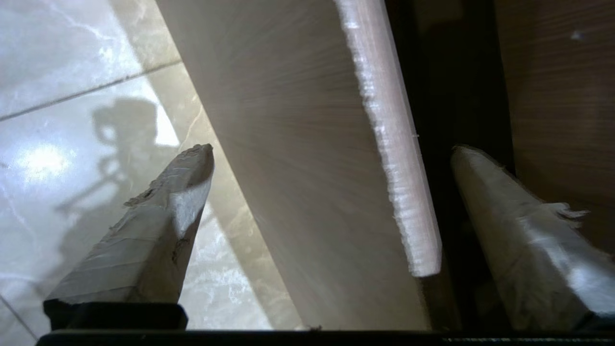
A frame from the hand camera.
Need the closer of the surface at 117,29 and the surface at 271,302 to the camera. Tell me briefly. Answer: the surface at 117,29
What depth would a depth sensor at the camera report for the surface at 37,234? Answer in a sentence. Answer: The surface at 37,234 sits about 39.0 centimeters away.
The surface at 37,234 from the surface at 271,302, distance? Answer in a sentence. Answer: The distance is about 33.2 centimeters.
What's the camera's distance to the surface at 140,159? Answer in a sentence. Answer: It's about 40.4 centimeters away.
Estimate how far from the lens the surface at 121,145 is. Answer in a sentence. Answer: That's 39.5 centimeters.
